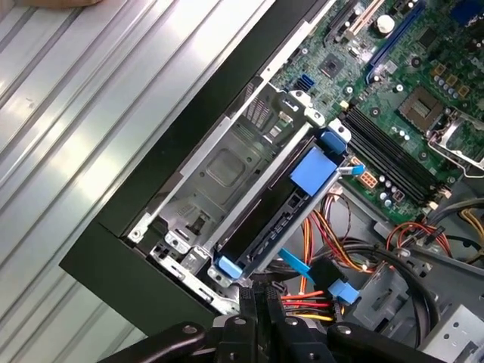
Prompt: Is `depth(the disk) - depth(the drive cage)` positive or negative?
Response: negative

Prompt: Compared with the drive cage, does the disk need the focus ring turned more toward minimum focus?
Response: yes

